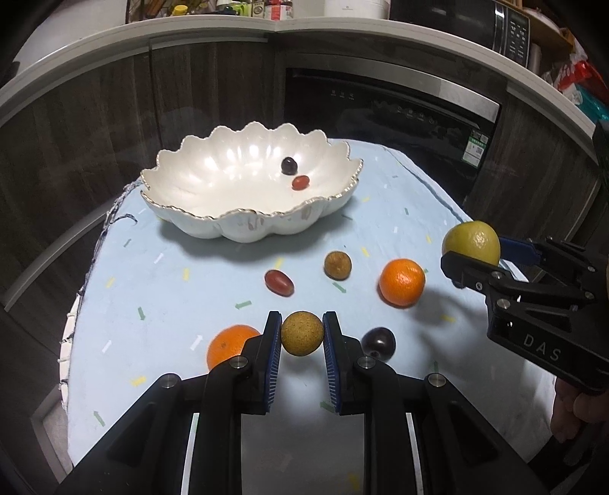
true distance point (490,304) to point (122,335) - 273 mm
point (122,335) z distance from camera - 162 mm
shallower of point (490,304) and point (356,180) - point (490,304)
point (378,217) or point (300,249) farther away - point (378,217)
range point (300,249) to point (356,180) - 93 mm
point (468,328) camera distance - 185 mm
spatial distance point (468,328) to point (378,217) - 182 mm
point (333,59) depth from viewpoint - 444 mm
